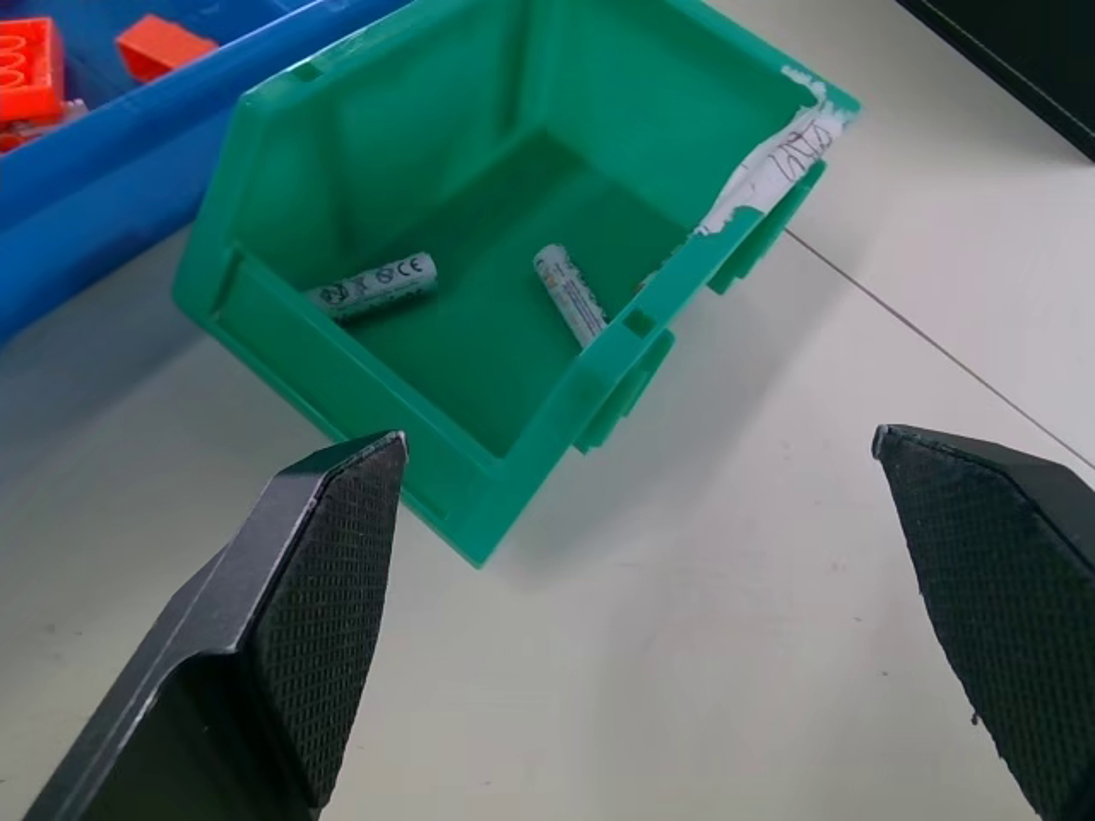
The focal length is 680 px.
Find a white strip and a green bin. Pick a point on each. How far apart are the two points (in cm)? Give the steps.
White strip: at (779, 163), depth ≈ 22.5 cm
Green bin: at (293, 342), depth ≈ 19.3 cm
Offset in the image plane ≈ 16.4 cm
Depth offset = 22.5 − 19.3 = 3.2 cm
Total distance = √(offset in the image plane² + depth offset²) = √(16.4² + 3.2²) = 16.7 cm
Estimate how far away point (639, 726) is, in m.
0.20
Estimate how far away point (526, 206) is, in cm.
28.9
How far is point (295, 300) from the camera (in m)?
0.19
